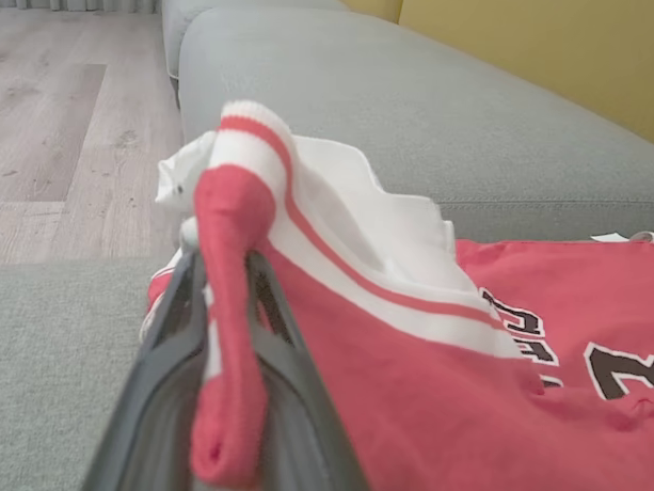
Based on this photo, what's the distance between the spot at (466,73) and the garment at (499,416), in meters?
Roughly 0.799 m.
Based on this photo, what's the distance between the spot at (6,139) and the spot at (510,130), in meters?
Roughly 1.222 m.
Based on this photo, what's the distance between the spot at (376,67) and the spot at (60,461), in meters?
Roughly 0.735 m.
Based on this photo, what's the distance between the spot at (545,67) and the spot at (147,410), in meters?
Roughly 1.049 m.
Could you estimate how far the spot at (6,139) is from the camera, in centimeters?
Roughly 124.2 cm.
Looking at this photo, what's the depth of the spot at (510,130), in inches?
Roughly 24.8 in.
